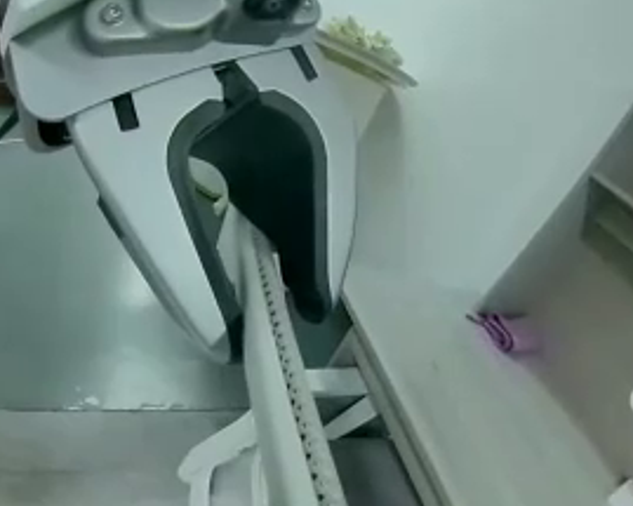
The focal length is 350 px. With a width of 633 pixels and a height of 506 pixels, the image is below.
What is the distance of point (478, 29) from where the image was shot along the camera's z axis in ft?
3.131

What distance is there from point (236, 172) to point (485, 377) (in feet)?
1.621

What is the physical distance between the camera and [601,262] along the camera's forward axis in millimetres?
565

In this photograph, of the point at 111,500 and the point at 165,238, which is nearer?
the point at 165,238

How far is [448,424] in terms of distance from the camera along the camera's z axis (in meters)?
0.370

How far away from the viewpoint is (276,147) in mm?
151

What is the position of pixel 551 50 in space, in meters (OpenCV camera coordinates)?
(0.538, -0.507, 0.734)

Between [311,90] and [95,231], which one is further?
[95,231]

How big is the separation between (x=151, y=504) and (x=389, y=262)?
967 millimetres

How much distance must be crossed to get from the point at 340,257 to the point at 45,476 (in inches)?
39.13

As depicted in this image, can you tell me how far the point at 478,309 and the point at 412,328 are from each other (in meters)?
0.221

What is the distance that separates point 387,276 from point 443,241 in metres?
0.376

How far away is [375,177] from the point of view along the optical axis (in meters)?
1.264

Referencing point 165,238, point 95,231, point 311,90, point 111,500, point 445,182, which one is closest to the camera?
point 165,238

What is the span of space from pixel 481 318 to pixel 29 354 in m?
0.976

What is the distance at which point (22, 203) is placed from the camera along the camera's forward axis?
3.535 feet

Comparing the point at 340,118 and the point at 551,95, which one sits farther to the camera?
the point at 551,95

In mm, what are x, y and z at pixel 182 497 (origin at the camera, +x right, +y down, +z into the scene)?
(-359, 612, 742)

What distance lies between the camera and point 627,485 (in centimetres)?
38.9

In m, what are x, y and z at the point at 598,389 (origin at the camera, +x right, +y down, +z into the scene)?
(0.520, 0.222, 0.510)

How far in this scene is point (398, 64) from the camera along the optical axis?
112.3 centimetres

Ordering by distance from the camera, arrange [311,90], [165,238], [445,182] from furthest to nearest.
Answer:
1. [445,182]
2. [311,90]
3. [165,238]

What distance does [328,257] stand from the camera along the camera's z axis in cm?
14.1
